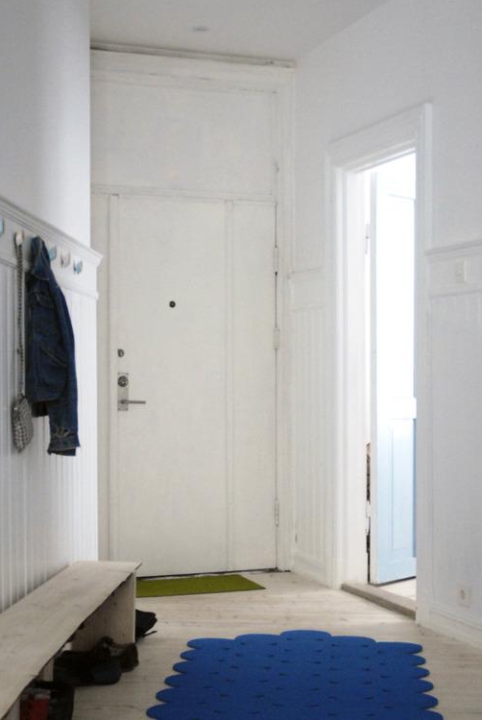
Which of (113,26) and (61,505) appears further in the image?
(113,26)

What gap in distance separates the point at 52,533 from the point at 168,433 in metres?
1.92

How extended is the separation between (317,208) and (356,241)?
15.4 inches

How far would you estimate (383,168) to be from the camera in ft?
19.5

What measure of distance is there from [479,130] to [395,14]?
1079 mm

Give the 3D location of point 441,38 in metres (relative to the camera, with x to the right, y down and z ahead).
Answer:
(0.90, -1.44, 4.97)

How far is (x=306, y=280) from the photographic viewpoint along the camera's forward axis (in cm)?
621

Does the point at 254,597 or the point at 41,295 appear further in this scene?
the point at 254,597

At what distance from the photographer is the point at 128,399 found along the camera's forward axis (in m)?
6.15

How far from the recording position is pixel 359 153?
5630mm

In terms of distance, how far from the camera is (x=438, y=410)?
16.0ft

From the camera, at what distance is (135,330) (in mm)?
6180

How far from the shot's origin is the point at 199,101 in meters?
6.35

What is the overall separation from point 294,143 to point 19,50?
2667 millimetres

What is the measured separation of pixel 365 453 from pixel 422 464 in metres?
0.91

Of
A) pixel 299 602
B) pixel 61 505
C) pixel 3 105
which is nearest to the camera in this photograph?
pixel 3 105

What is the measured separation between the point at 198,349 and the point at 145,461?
70 centimetres

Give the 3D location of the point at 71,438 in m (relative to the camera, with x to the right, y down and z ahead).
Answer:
(-0.61, 0.28, 3.96)

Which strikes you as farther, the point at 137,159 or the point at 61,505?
the point at 137,159

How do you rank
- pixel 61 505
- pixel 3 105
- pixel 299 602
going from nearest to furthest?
pixel 3 105, pixel 61 505, pixel 299 602

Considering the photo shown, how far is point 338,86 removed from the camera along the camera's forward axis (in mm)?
5891

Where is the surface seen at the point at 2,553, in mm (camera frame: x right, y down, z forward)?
(-795, 646, 3679)

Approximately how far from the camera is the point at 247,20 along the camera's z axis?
18.9 ft
